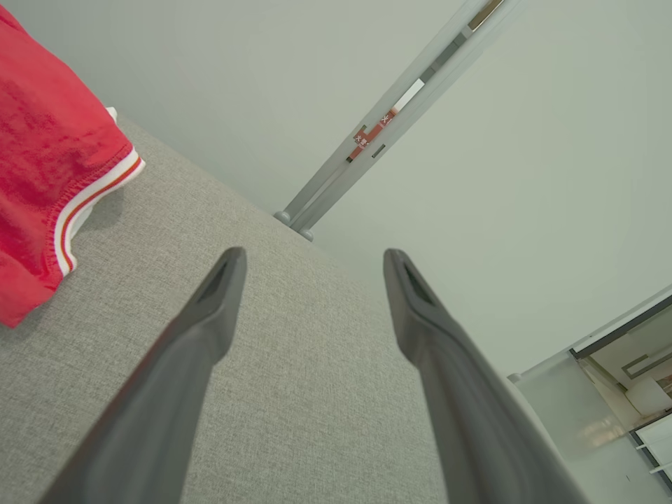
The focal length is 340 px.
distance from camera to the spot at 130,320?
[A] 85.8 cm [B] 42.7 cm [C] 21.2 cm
[C]
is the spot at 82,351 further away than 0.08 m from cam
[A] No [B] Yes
[B]
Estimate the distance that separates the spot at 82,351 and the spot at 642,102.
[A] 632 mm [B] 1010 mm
[B]
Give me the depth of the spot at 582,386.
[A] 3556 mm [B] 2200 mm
[A]
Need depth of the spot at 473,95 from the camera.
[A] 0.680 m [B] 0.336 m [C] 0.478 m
[A]
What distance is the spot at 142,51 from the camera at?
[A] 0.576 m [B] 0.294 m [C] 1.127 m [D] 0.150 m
[A]
